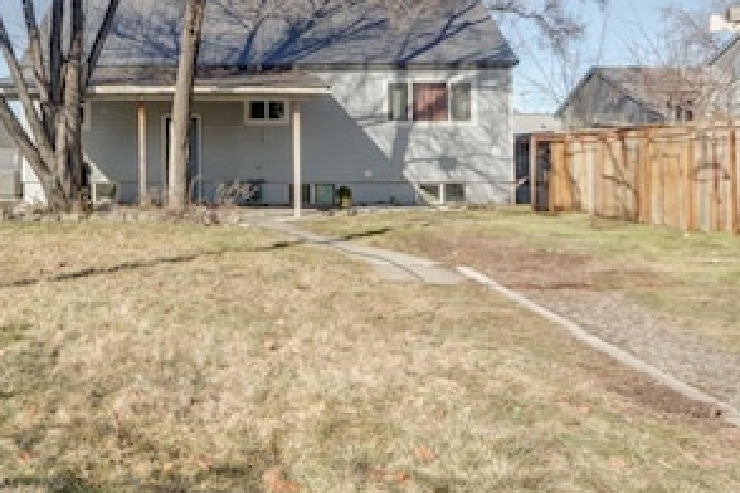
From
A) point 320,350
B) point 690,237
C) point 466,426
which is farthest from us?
point 690,237

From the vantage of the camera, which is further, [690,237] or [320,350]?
[690,237]

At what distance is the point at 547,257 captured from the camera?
36.4 feet

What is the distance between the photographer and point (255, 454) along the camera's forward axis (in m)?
3.54

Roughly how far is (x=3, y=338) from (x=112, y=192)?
13.0 m

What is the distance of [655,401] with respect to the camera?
15.8ft

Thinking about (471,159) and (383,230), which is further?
(471,159)

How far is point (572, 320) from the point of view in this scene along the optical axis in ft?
23.1

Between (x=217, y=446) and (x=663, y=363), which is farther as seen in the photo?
(x=663, y=363)

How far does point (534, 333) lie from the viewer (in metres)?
6.42

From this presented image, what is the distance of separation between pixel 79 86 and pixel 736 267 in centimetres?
1073

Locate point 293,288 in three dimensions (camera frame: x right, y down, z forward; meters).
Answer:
(-0.80, 0.40, 7.80)

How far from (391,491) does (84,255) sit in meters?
7.02

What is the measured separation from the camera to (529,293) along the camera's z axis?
27.5ft

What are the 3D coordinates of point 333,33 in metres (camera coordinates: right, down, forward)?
(-1.02, -5.68, 20.46)

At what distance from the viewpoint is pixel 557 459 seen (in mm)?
3702

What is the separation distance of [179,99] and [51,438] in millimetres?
11399

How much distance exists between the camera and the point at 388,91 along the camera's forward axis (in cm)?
1976

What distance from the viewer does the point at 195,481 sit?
322 centimetres

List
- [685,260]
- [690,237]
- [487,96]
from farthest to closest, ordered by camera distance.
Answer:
[487,96]
[690,237]
[685,260]

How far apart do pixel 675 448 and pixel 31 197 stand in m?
16.3

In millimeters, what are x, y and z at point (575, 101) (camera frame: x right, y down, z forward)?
(9622, -7222, 40342)

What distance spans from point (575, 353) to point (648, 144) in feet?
33.7
